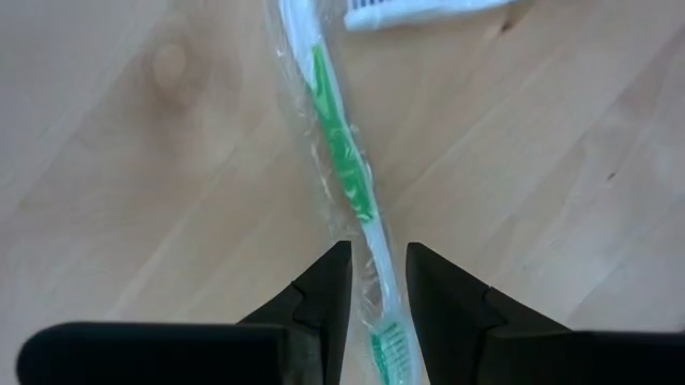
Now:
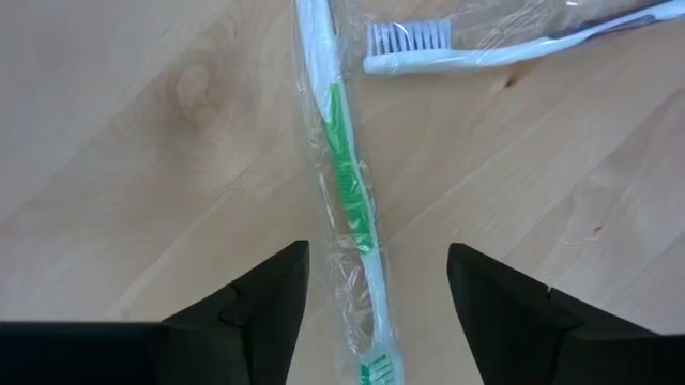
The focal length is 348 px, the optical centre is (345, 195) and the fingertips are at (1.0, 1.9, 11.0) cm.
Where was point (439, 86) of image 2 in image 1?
[428, 36]
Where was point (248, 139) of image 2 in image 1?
[234, 115]
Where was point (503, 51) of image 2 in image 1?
out of view
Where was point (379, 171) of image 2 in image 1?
[372, 134]
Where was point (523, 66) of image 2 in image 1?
[519, 8]
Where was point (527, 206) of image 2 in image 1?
[534, 158]
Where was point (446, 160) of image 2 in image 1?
[444, 117]
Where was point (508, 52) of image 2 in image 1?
out of view
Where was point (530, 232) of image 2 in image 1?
[539, 185]
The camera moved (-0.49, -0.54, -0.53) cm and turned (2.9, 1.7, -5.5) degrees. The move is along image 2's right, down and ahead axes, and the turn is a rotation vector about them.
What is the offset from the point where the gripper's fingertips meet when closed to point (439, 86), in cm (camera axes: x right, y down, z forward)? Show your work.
Match in image 1: (428, 36)
Lens distortion: small
Without the rotation = (428, 36) rotated by (-2.9, -1.7, 5.5) degrees = (429, 66)
Shift in y = 66 - 86 = -20 px
Pixels from centre = 66 - 195 = -129 px
Depth = (focal length * move down - pixels from centre * move ahead) / shift = (348 * (-0.54) - (-129) * (-0.53)) / (-20) = (-187.92 - 68.37) / (-20) = -256.29 / (-20) = 12.8 cm
Right of the camera = (x - centre x) * depth / focal length = (439 - 345) * 12.8 / 348 = 3.5 cm
Down from the camera = (y - centre y) * depth / focal length = (86 - 195) * 12.8 / 348 = -4.0 cm
From the fingertips = (right, down, depth) - fingertips = (3.5, -4.0, 12.8) - (1.0, 1.9, 11.0) = (2.5, -5.9, 1.8) cm
Would the fingertips close on that exact spot? no
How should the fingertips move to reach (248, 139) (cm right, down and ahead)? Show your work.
Match in image 1: (234, 115)
Lens distortion: small
Without the rotation = (234, 115) rotated by (-2.9, -1.7, 5.5) degrees = (231, 122)
Shift in x = 231 - 248 = -17 px
Pixels from centre = 231 - 345 = -114 px
Depth = (focal length * move right - pixels from centre * move ahead) / shift = (348 * (-0.49) - (-114) * (-0.53)) / (-17) = (-170.52 - 60.42) / (-17) = -230.94 / (-17) = 13.6 cm
Right of the camera = (x - centre x) * depth / focal length = (248 - 345) * 13.6 / 348 = -3.8 cm
Down from the camera = (y - centre y) * depth / focal length = (139 - 195) * 13.6 / 348 = -2.2 cm
From the fingertips = (right, down, depth) - fingertips = (-3.8, -2.2, 13.6) - (1.0, 1.9, 11.0) = (-4.8, -4.1, 2.6) cm
Would the fingertips close on that exact spot? no
